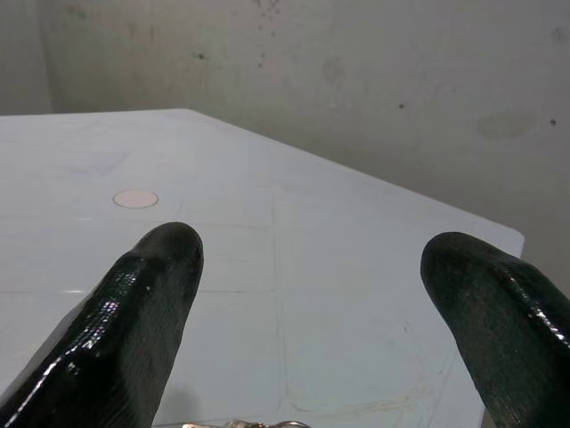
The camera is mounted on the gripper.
depth from camera for the surface at [247, 96]
[m] Digits only.

0.919

Let me know the depth of the surface at [101, 301]. [m] Digits only.

0.063

What's the distance between the surface at [135, 176] and the surface at [311, 404] in m? Digits only.

0.391

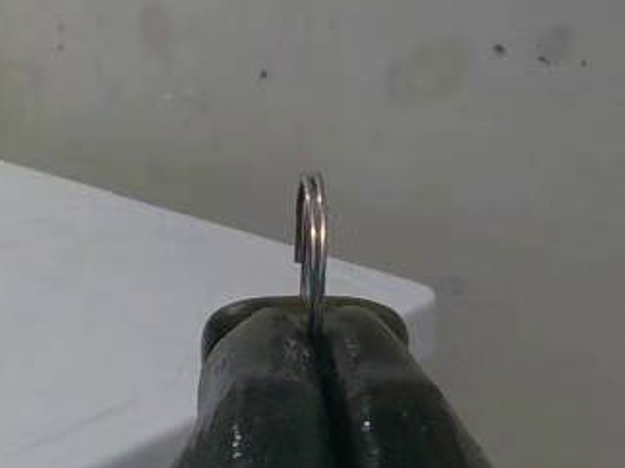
depth from camera for the surface at [283, 37]
[m] Digits only.

0.769

Let me know the depth of the surface at [91, 310]. [m] Digits only.

0.514

What's the distance between the surface at [281, 447] and the surface at [339, 389] in m? Digits only.

0.012

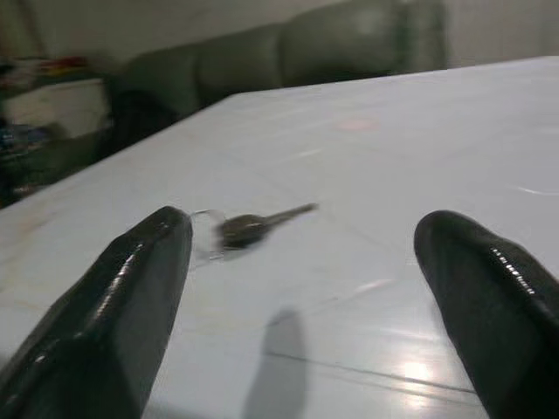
depth from camera for the surface at [365, 286]
[m] Digits only.

0.186

Let me know the depth of the surface at [387, 197]. [m] Digits only.

0.269

What's the distance between the surface at [359, 245] and the surface at [365, 286] in m? Digits only.

0.039

